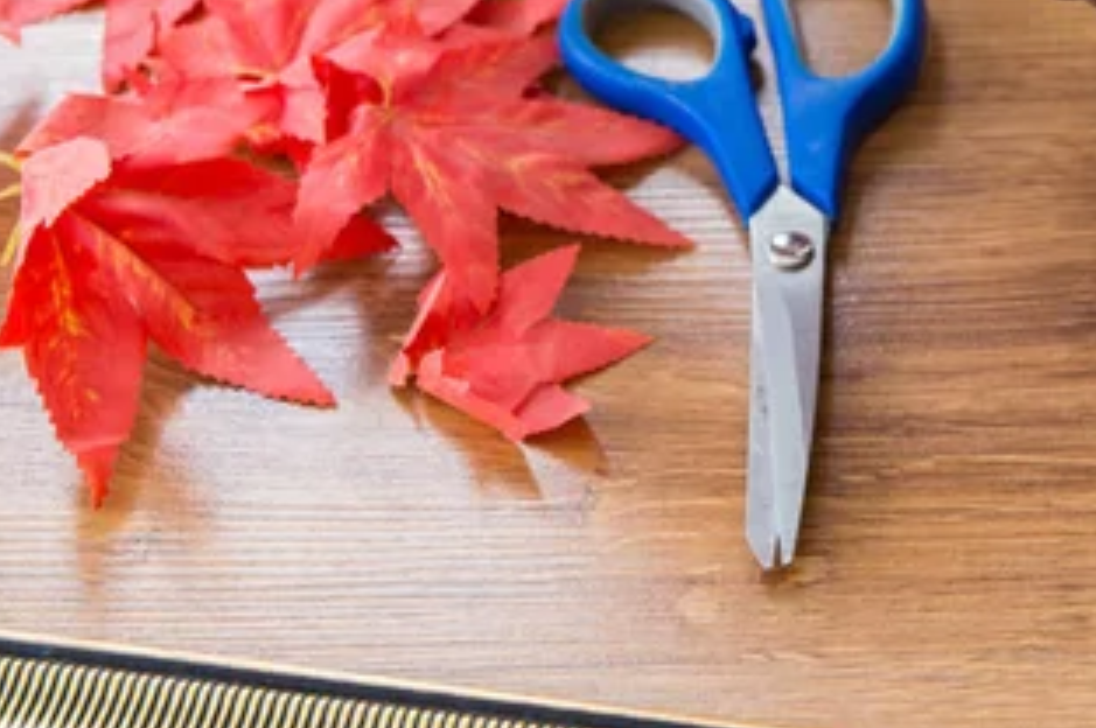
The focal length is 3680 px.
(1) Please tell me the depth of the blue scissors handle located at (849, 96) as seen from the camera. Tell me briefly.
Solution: Looks like 820 millimetres.
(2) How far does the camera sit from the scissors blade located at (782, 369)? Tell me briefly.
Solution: Depth: 773 millimetres.
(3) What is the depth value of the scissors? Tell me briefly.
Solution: It's 812 millimetres away.
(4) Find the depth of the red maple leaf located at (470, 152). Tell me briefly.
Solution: Approximately 819 millimetres.
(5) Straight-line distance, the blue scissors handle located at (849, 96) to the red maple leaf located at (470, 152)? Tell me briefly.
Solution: It's about 85 millimetres.
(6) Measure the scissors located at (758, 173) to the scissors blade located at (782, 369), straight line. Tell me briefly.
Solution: Best guess: 56 millimetres.
